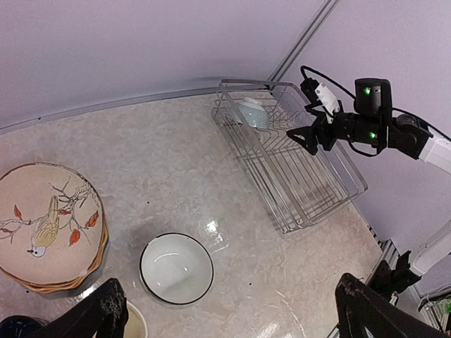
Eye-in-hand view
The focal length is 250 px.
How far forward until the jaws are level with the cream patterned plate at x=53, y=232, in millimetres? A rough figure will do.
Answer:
Approximately 165 millimetres
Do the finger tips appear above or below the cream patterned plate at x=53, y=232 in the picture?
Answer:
Below
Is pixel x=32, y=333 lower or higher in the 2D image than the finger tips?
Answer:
Lower
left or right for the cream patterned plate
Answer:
Left
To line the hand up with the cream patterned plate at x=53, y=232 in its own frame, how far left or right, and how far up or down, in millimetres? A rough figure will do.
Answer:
253 millimetres left; 126 millimetres down
